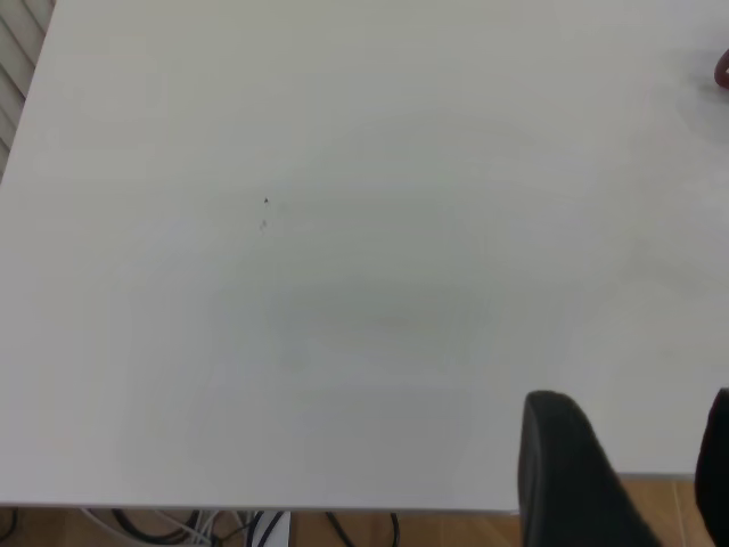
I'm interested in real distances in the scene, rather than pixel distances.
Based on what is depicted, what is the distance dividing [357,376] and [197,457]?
118 mm

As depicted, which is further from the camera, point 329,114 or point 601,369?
point 329,114

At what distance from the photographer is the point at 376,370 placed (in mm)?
484

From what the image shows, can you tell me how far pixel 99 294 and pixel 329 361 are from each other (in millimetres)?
181

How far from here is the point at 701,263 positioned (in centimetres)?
51.3

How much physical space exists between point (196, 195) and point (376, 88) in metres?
0.179

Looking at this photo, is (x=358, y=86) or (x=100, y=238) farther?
(x=358, y=86)

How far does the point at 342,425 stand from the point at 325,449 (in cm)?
1.9

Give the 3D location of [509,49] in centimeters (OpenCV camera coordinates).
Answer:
(12.1, -20.4, 61.6)

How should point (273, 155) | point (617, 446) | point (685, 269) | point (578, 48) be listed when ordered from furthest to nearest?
point (578, 48) → point (273, 155) → point (685, 269) → point (617, 446)

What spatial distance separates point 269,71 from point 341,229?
0.579ft

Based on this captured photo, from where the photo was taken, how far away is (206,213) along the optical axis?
0.549 m

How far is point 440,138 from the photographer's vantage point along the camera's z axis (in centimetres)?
57.5

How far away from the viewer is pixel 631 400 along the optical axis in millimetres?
469

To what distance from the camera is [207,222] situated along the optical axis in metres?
0.545

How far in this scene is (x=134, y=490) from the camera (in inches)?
17.87

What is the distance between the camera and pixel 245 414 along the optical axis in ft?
1.555

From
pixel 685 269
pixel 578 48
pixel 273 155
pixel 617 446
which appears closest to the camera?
pixel 617 446

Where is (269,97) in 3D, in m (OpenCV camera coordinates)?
(-0.088, -0.159, 0.602)

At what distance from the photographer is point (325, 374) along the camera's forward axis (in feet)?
1.589

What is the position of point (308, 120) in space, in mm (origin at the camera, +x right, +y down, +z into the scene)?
(-54, -136, 589)

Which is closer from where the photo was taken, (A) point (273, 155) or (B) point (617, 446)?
(B) point (617, 446)

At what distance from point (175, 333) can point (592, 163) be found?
0.347 m
